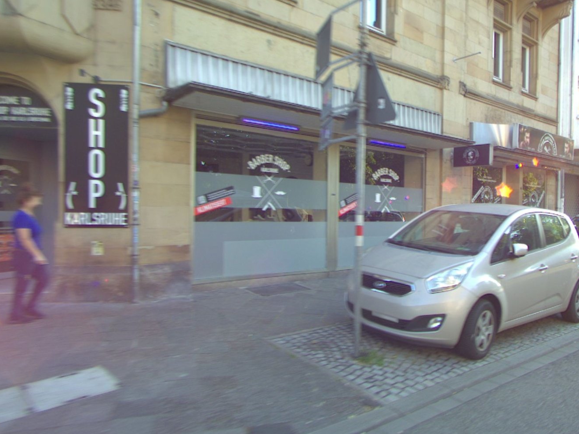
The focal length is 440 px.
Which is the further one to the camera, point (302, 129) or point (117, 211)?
point (302, 129)

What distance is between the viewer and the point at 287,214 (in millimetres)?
13727

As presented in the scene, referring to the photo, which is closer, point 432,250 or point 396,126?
point 432,250

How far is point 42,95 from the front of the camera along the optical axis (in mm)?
6565

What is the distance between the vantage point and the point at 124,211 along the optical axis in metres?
6.53

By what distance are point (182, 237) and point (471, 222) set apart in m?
4.29

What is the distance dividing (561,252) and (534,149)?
7.29 m

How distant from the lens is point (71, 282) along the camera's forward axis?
644 centimetres

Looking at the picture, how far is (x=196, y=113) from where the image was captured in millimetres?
7132

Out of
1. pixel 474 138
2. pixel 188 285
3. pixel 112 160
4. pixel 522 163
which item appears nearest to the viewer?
pixel 112 160

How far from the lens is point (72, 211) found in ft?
21.0

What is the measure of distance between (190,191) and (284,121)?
7.06ft

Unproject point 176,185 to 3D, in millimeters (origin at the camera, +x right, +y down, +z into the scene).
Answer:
(-1734, -479, 6935)

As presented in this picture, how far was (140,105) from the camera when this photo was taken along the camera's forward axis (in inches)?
259

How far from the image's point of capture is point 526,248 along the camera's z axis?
4.80 m

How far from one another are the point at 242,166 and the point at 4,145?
536 centimetres

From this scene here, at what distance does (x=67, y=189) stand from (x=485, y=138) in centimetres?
1003

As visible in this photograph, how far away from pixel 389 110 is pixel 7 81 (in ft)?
18.5

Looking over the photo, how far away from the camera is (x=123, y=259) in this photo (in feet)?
21.5

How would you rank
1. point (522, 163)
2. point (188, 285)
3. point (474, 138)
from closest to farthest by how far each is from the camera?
1. point (188, 285)
2. point (474, 138)
3. point (522, 163)

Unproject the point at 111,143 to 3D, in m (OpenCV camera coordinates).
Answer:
(-2.53, -1.01, 6.48)

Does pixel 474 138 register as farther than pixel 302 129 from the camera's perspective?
Yes

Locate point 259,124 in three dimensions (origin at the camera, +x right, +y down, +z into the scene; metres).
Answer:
(-0.52, -1.57, 7.79)
